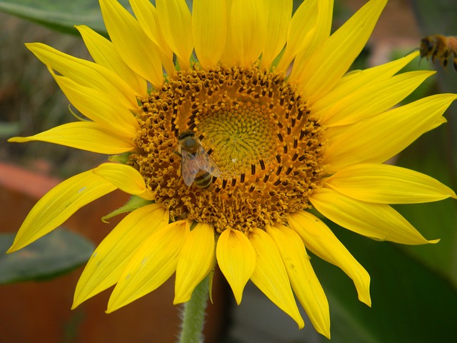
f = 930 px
* **the green sepal seen at (x=128, y=207) distance from lens (cm):** 18.9
* **straight-line distance the sunflower center disc seen at (x=236, y=144) to the honey bee seen at (x=196, y=161) (cm):** 2.4
* **3D dist the green sepal seen at (x=128, y=207) to the yellow petal seen at (x=366, y=218) (cm):** 5.0
* **the point at (x=236, y=179) range from camera (cm):** 21.1
* **depth reading for the sunflower center disc (cm):** 21.9
* **the yellow petal seen at (x=366, y=218) depth estimate (cm):** 19.5
* **range to the honey bee seen at (x=196, y=161) (cm):** 19.7
